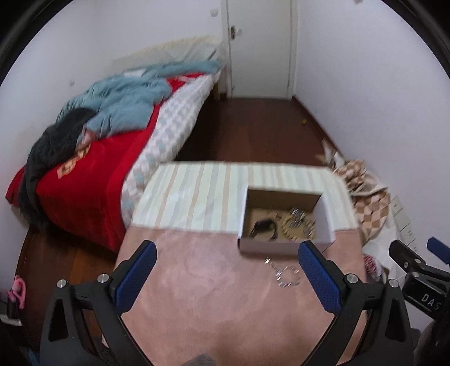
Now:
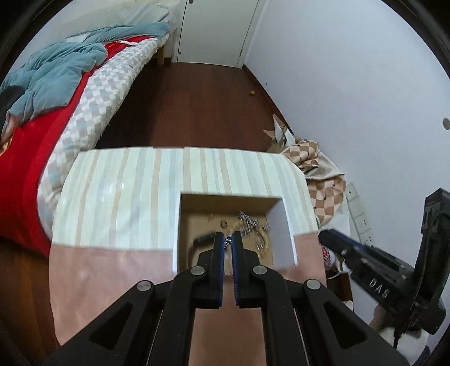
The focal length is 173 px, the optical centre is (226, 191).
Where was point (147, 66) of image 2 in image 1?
[206, 101]
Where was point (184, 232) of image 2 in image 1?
[248, 221]
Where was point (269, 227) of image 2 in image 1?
[314, 220]
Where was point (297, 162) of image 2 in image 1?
[344, 180]
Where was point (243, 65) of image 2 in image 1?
[292, 96]
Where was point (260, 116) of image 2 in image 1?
[312, 143]
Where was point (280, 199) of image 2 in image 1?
[322, 195]
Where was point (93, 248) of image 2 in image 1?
[171, 229]
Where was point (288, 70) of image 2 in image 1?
[331, 96]
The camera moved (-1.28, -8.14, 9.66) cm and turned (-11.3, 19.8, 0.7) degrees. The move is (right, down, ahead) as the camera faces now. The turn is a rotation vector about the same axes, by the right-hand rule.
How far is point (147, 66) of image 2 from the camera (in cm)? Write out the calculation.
In image 1: (206, 101)
Lens distortion: too large to triangulate
Depth ≈ 151.2 cm
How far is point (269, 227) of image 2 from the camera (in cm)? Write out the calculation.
In image 1: (314, 220)
Lens distortion: too large to triangulate
Depth ≈ 32.6 cm
